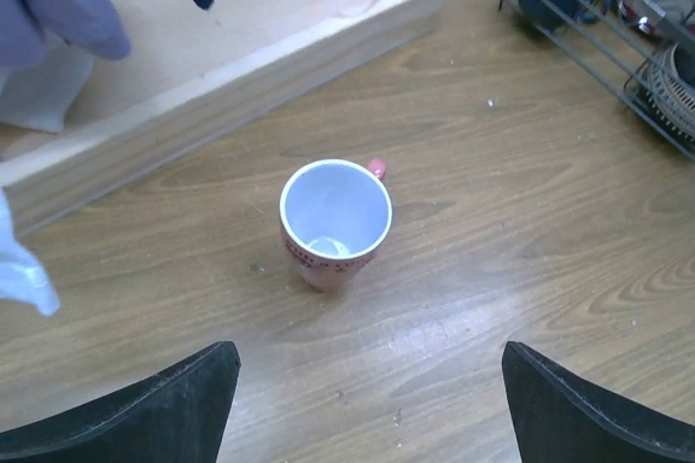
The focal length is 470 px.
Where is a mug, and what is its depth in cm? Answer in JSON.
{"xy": [336, 223], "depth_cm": 34.8}
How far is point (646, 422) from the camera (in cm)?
8.3
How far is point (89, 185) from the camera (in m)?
0.330
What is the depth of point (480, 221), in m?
0.410
